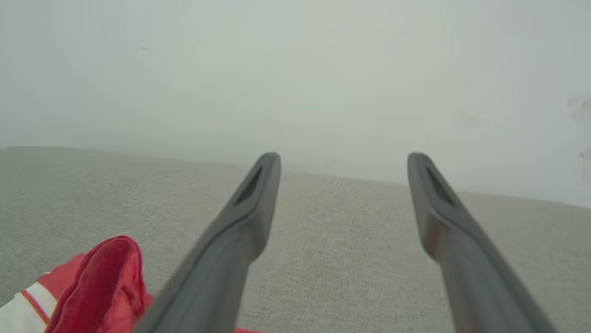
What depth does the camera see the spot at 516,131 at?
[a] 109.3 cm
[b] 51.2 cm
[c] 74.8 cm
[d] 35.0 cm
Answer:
[b] 51.2 cm
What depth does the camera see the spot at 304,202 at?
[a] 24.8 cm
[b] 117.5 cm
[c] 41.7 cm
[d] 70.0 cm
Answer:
[c] 41.7 cm
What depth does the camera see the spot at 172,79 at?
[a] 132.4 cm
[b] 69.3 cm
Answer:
[b] 69.3 cm
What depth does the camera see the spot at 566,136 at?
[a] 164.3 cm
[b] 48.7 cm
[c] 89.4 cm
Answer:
[b] 48.7 cm
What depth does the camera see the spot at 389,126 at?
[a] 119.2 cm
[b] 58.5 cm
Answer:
[b] 58.5 cm
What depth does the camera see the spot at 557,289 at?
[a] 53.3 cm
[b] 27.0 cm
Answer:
[b] 27.0 cm
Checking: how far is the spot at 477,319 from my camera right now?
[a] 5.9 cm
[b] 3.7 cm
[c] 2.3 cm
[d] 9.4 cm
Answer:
[a] 5.9 cm
